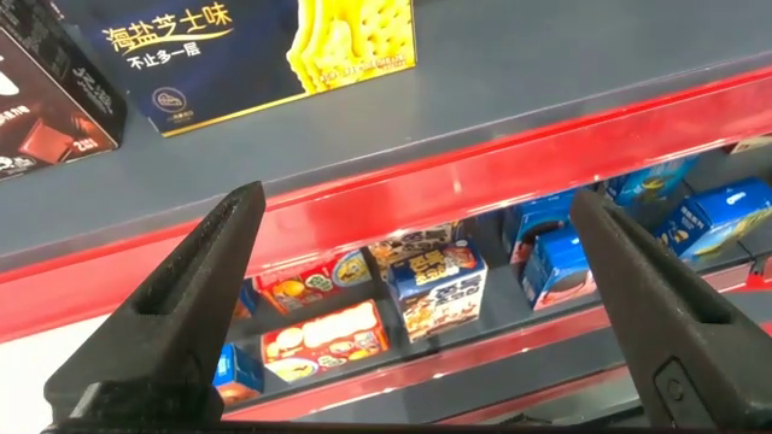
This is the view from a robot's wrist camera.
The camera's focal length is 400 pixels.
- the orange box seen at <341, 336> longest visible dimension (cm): 15
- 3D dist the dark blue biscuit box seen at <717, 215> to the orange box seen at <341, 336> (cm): 47
